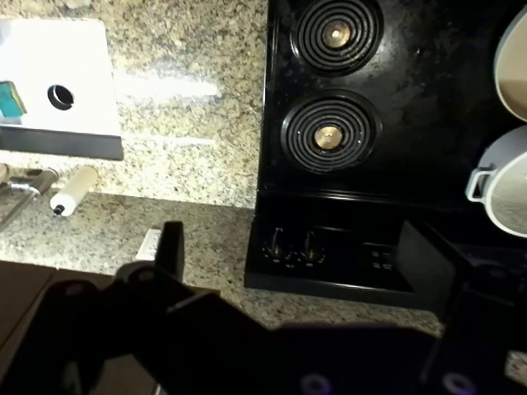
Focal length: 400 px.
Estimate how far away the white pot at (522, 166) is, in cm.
87.9
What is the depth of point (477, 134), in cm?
91.5
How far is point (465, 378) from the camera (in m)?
0.071
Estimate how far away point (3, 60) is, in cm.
119.3
